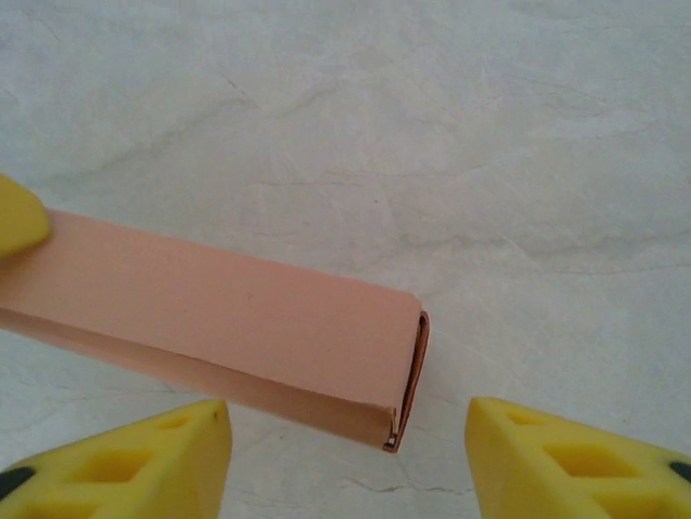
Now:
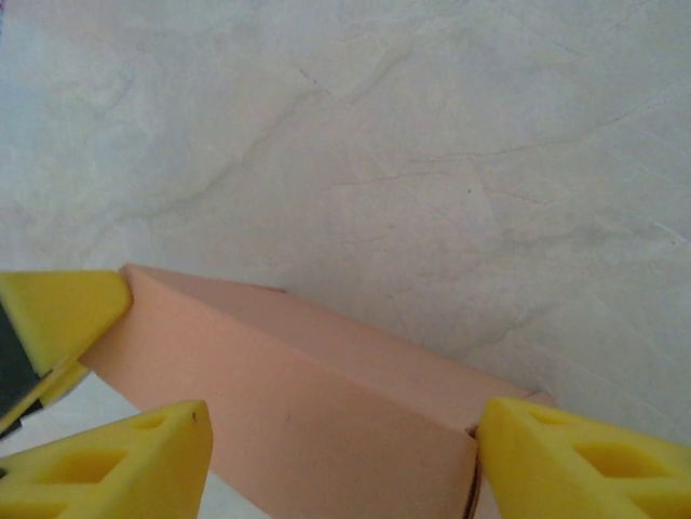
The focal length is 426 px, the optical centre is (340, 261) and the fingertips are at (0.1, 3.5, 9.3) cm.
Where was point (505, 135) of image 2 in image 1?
[406, 164]
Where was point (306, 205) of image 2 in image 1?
[220, 198]
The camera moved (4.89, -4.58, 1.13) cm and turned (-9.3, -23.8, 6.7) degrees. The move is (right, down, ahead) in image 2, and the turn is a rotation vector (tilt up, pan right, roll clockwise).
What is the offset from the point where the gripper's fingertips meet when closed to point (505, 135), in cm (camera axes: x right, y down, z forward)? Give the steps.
Same point in image 1: (406, 164)
Lens distortion: small
Without the rotation = (406, 164) rotated by (9.3, 23.8, -6.7) degrees = (603, 42)
Parallax in x = 603 − 505 = 98 px
Pixels from centre = 603 − 340 = 263 px
Depth = (focal length × move right − pixels from centre × move ahead) / parallax = (426 × 4.89 − 263 × 1.13) / 98 = (2083.14 − 297.19) / 98 = 1785.95 / 98 = 18.2 cm
Right of the camera = (x − centre x) × depth / focal length = (505 − 340) × 18.2 / 426 = 7.0 cm
Down from the camera = (y − centre y) × depth / focal length = (135 − 261) × 18.2 / 426 = -5.4 cm
Offset = (right, down, depth) − fingertips = (7.0, -5.4, 18.2) − (0.1, 3.5, 9.3) = (6.9, -8.9, 8.9) cm
Between the fingers? no
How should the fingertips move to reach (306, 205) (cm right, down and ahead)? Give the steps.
Same point in image 1: (220, 198)
Lens distortion: small
Without the rotation = (220, 198) rotated by (9.3, 23.8, -6.7) degrees = (389, 132)
Parallax in x = 389 − 306 = 83 px
Pixels from centre = 389 − 340 = 49 px
Depth = (focal length × move right − pixels from centre × move ahead) / parallax = (426 × 4.89 − 49 × 1.13) / 83 = (2083.14 − 55.37) / 83 = 2027.77 / 83 = 24.4 cm
Right of the camera = (x − centre x) × depth / focal length = (306 − 340) × 24.4 / 426 = -1.9 cm
Down from the camera = (y − centre y) × depth / focal length = (205 − 261) × 24.4 / 426 = -3.2 cm
Offset = (right, down, depth) − fingertips = (-1.9, -3.2, 24.4) − (0.1, 3.5, 9.3) = (-2.0, -6.7, 15.1) cm
Between the fingers? no
